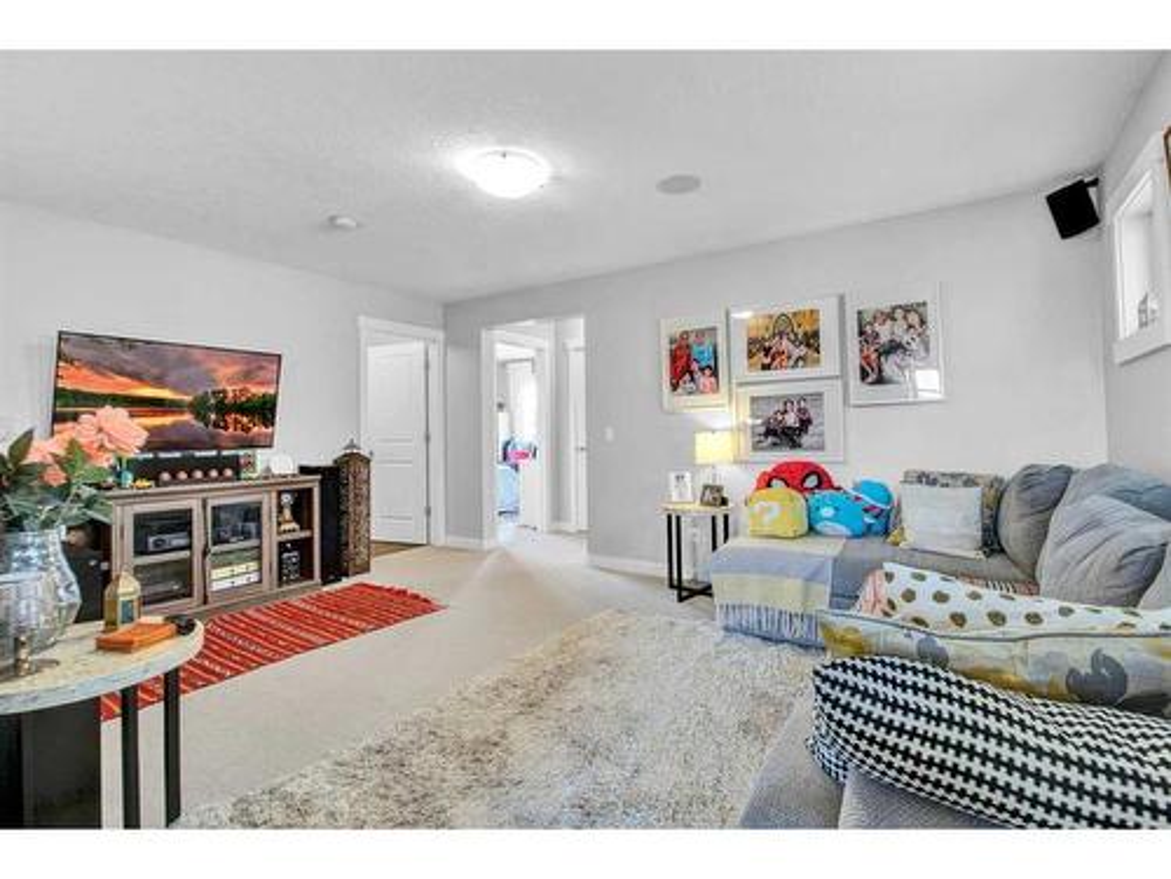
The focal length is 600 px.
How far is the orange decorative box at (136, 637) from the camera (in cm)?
134.5
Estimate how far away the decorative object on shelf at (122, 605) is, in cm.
143.0
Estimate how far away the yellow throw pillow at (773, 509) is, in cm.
349.2
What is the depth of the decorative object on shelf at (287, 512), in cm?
439.5
